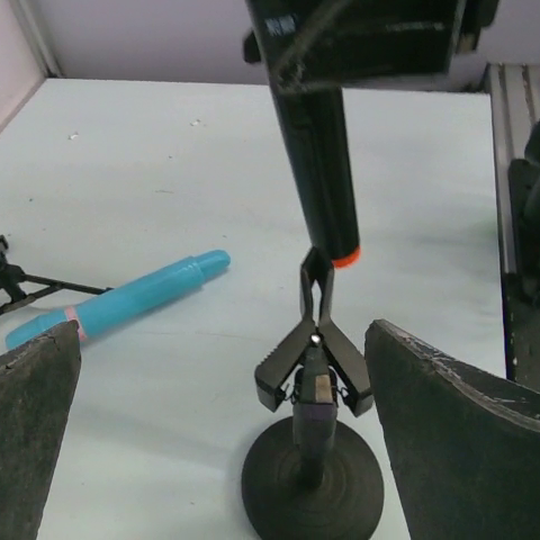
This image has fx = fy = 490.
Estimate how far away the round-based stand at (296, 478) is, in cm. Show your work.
Actual span ≈ 10.7 cm
Endpoints: (242, 478), (381, 478)
Span in pixels = 381 − 242 = 139 px
Distance from the camera = focal length × actual span / span in pixels = 490 × 10.7 / 139 = 37.7 cm
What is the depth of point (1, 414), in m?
0.096
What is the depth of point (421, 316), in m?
0.462
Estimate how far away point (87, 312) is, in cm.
47.4
